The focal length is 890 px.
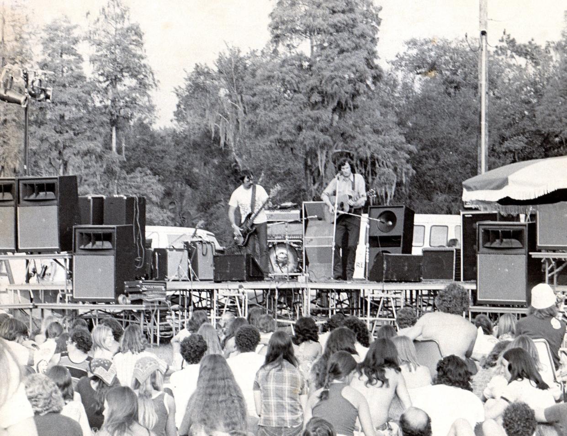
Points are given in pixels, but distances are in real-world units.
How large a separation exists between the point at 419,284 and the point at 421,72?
25.5 m

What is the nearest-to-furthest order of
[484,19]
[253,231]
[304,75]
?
[253,231], [484,19], [304,75]

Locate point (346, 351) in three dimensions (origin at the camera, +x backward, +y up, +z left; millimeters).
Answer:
(-4598, -691, -323)

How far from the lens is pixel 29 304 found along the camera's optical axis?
10375 millimetres

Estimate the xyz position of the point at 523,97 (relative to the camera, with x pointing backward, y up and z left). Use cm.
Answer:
(-3195, 432, -861)

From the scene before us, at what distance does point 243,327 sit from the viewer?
5.45 m

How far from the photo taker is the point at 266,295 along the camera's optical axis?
11.8m

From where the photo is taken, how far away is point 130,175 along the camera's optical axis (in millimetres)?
32812

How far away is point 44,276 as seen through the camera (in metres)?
13.7

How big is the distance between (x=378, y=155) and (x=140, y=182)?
9.06 metres

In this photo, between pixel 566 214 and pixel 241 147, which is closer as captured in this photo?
pixel 566 214

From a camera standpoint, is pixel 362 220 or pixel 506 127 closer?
pixel 362 220

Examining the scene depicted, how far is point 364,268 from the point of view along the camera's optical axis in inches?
470

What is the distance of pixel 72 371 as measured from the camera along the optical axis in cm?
542

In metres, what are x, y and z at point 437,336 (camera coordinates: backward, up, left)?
(-5.68, -0.76, -0.98)

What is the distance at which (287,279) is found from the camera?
11789 mm

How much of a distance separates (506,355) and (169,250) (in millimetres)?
10162

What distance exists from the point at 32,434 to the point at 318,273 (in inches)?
396

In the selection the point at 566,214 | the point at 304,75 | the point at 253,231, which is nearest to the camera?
the point at 566,214

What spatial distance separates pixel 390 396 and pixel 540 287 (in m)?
1.73

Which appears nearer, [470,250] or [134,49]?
[470,250]

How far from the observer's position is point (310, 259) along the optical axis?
42.1 feet

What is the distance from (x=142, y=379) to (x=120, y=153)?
31.0 meters
